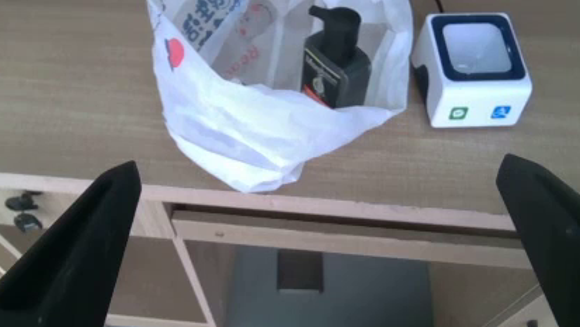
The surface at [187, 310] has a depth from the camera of 96.8 centimeters.
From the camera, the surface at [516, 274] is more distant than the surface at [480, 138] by 20.6 centimeters.
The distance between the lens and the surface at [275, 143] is 41.8 centimeters.
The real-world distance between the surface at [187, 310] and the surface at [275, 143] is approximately 67.7 centimeters.
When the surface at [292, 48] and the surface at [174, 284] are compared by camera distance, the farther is the surface at [174, 284].
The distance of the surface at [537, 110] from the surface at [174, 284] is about 76.5 centimeters.
